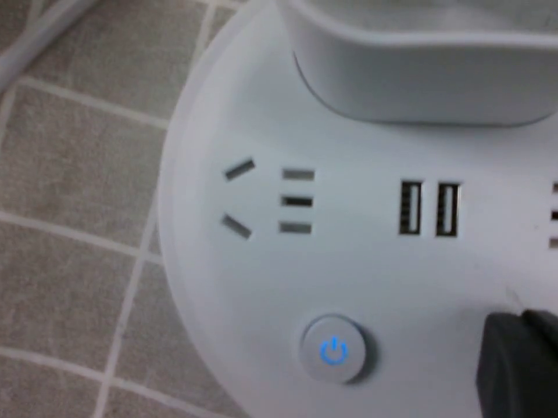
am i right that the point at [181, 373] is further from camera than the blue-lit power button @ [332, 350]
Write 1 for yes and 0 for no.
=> 1
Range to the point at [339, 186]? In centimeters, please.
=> 12.3 cm.
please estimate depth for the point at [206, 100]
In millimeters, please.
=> 129 mm.
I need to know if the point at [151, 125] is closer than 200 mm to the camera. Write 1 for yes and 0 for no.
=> 1
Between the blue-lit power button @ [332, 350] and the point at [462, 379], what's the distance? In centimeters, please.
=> 3.1 cm.
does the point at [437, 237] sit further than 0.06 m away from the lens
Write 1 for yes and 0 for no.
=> 1
